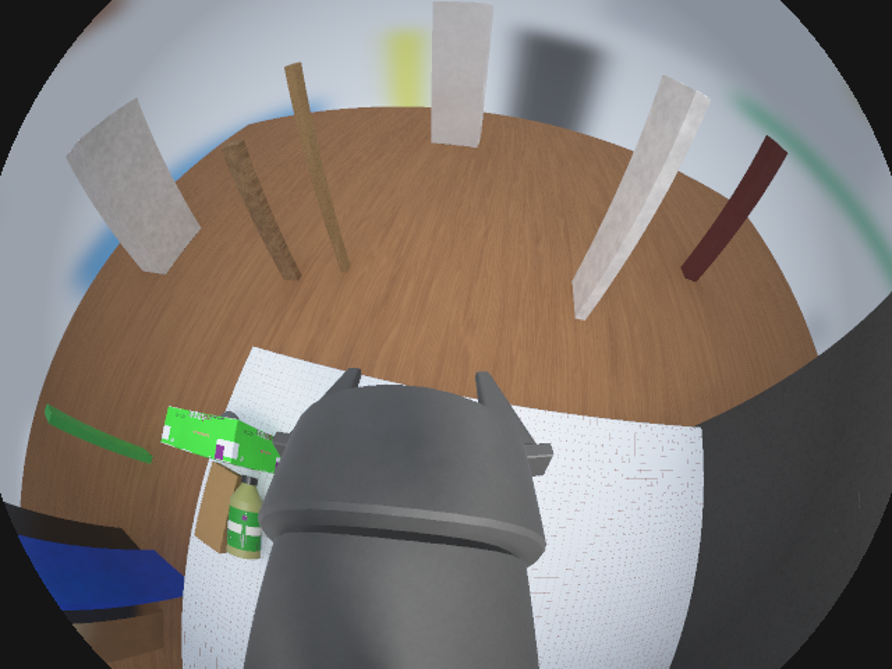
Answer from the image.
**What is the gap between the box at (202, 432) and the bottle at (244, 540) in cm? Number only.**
1.3

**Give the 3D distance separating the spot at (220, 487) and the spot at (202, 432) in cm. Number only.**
21.6

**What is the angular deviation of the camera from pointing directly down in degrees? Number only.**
30

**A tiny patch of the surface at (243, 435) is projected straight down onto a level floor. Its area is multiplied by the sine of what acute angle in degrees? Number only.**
0

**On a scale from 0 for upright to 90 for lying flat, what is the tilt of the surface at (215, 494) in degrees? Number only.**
90

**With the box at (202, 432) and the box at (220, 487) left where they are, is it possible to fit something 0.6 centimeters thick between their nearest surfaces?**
yes

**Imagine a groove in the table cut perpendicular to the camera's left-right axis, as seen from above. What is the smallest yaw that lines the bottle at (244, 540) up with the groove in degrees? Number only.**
2

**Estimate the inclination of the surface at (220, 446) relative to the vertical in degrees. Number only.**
90

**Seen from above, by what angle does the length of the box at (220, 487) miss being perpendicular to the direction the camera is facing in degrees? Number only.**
78

